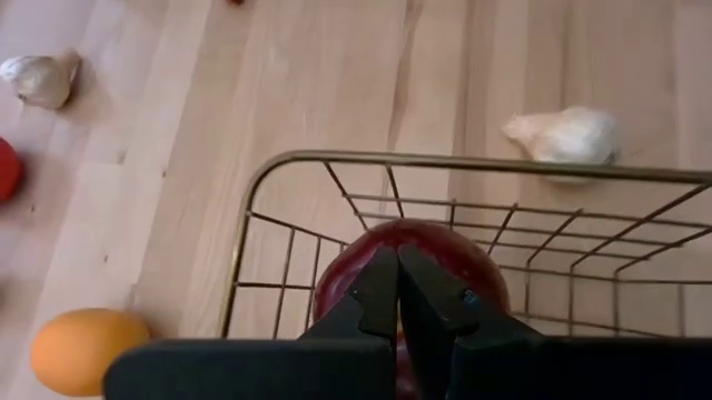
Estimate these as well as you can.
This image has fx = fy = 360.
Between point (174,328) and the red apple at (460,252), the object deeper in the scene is point (174,328).
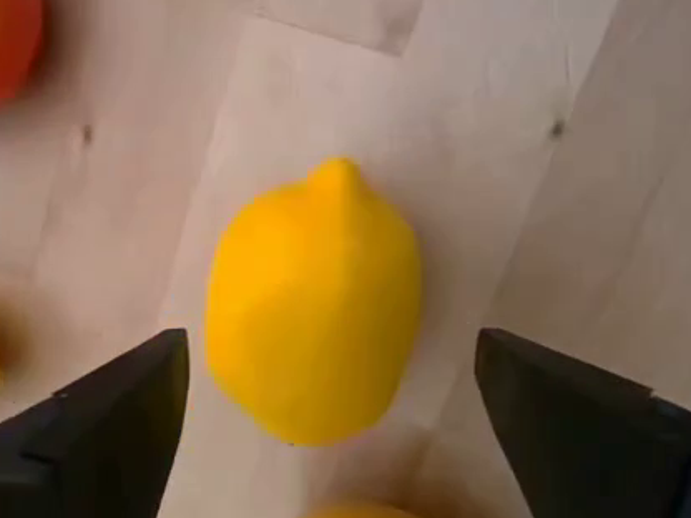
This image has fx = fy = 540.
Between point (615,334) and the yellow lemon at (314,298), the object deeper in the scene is point (615,334).
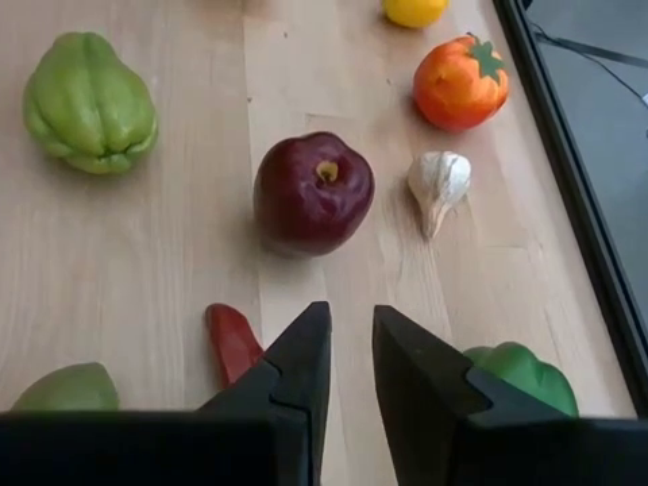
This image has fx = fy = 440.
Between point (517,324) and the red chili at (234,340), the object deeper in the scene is point (517,324).
